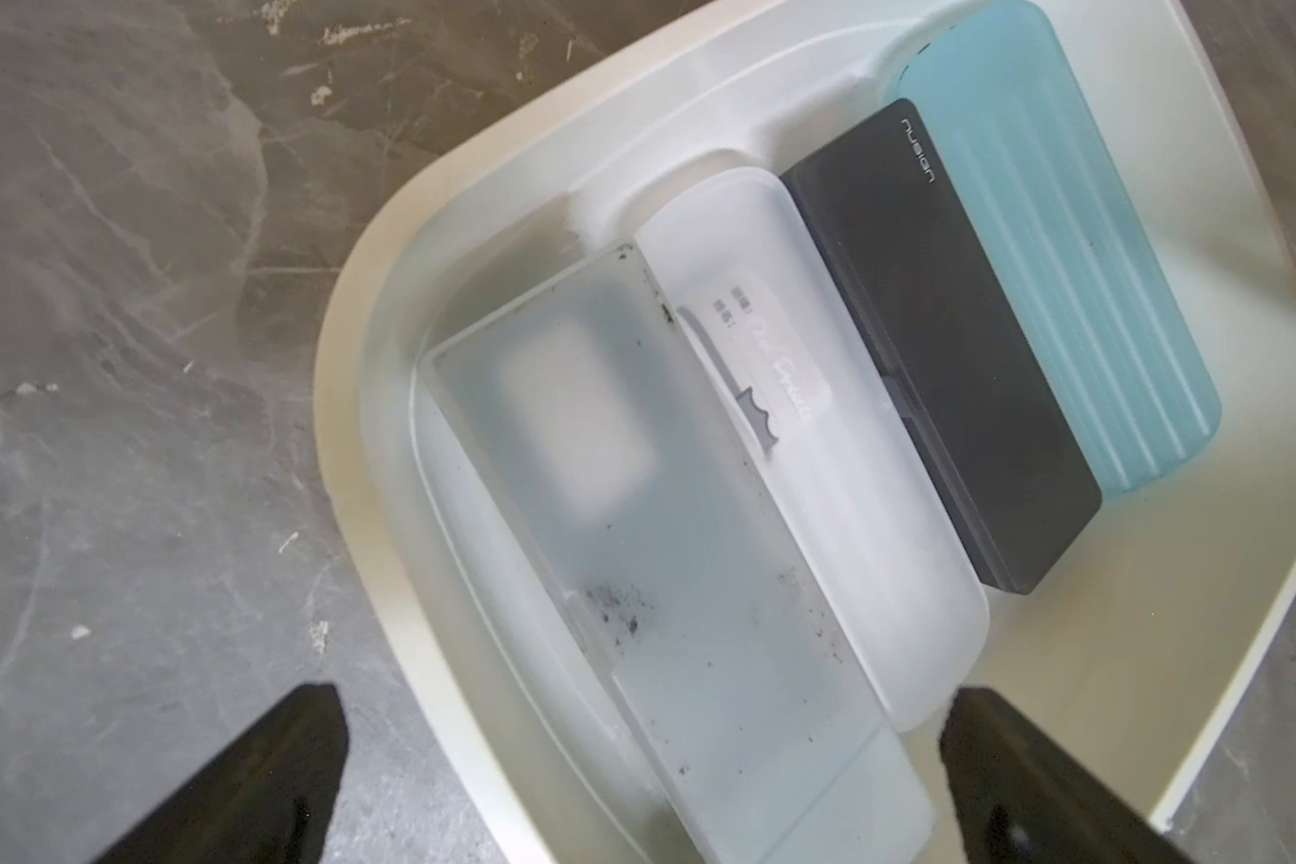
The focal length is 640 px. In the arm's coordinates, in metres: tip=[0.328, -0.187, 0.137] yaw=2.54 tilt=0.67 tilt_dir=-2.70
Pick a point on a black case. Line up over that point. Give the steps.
Black case: at (871, 192)
Spot straight below the gripper: (490, 562)
Error right in the image: about 0.148 m
Error up in the image: about 0.131 m
Image right, in the arm's axes = (cos(yaw), sin(yaw)) = (cos(2.54), sin(2.54)) = (-0.824, 0.566)
Image up, in the arm's axes = (-sin(yaw), cos(yaw)) = (-0.566, -0.824)
Move = error right * image right + error up * image up = 0.148 * (-0.824, 0.566) + 0.131 * (-0.566, -0.824) = (-0.196, -0.024) m
New position = tip + move = (0.328, -0.187) + (-0.196, -0.024) = (0.132, -0.211) m
Length of the move = sqrt((-0.196)^2 + (-0.024)^2) = 0.197 m
Lined up to begin with (within 0.02 m)? 0.197 >= 0.02, so no
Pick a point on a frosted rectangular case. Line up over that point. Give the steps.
Frosted rectangular case: at (592, 424)
Spot straight below the gripper: (490, 562)
Error right in the image: about 0.021 m
Error up in the image: about 0.042 m
Image right, in the arm's axes = (cos(yaw), sin(yaw)) = (cos(2.54), sin(2.54)) = (-0.824, 0.566)
Image up, in the arm's axes = (-sin(yaw), cos(yaw)) = (-0.566, -0.824)
Move = error right * image right + error up * image up = 0.021 * (-0.824, 0.566) + 0.042 * (-0.566, -0.824) = (-0.041, -0.023) m
New position = tip + move = (0.328, -0.187) + (-0.041, -0.023) = (0.287, -0.210) m
Length of the move = sqrt((-0.041)^2 + (-0.023)^2) = 0.047 m
Lined up to begin with (within 0.02 m)? 0.047 >= 0.02, so no
